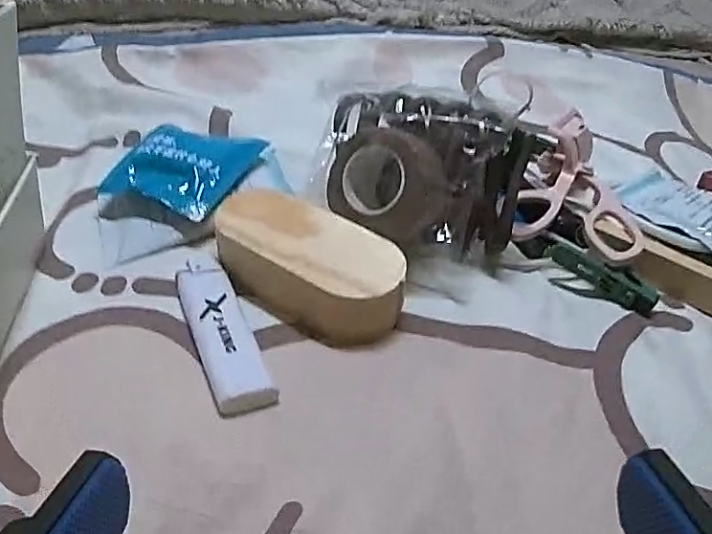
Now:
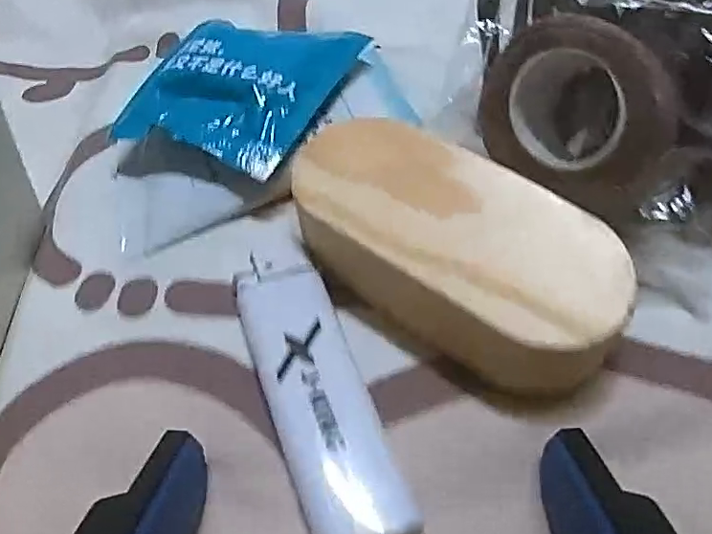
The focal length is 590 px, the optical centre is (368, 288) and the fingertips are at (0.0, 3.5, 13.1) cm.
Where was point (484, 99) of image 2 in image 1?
[330, 177]
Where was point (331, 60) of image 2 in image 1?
[242, 156]
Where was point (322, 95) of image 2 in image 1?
[235, 177]
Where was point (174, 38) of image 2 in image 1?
[137, 134]
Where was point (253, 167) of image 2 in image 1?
[191, 214]
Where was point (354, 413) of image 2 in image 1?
[243, 338]
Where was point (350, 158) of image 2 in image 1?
[249, 208]
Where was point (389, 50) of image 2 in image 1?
[281, 152]
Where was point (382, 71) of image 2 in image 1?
[274, 164]
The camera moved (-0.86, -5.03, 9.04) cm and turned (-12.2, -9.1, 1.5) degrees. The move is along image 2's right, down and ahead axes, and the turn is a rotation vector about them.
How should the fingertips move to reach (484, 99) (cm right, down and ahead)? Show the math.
Match in image 1: (330, 177)
Lens distortion: too large to triangulate
Depth by eye ≈ 13.6 cm
Right of the camera ≈ 2.8 cm
Down from the camera ≈ -4.6 cm
Offset = (right, down, depth) - fingertips = (2.8, -4.6, 13.6) - (0.0, 3.5, 13.1) = (2.8, -8.1, 0.5) cm
Would closing now pinch that exact spot? no
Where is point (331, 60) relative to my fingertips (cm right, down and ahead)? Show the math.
Match in image 1: (242, 156)
Lens distortion: too large to triangulate
Depth by eye ≈ 16.7 cm
Right of the camera ≈ -1.1 cm
Down from the camera ≈ -6.8 cm
Offset = (right, down, depth) - fingertips = (-1.1, -6.8, 16.7) - (0.0, 3.5, 13.1) = (-1.1, -10.3, 3.6) cm
Would closing now pinch that exact spot? no
